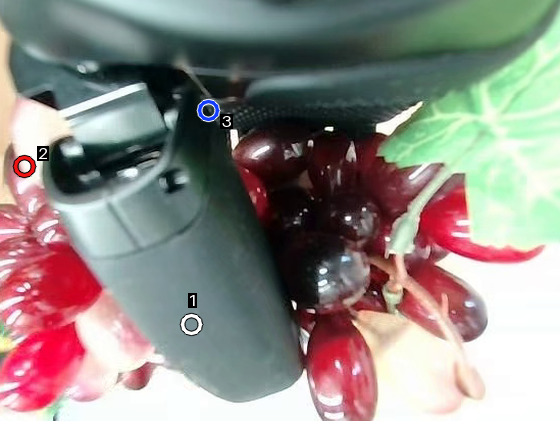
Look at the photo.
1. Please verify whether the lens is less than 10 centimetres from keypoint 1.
Yes.
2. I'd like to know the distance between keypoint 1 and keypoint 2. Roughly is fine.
About 6 centimetres, straight-line.
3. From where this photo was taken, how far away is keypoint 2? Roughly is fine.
Somewhere near 8 centimetres.
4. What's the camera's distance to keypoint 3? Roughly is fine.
7 centimetres, roughly.
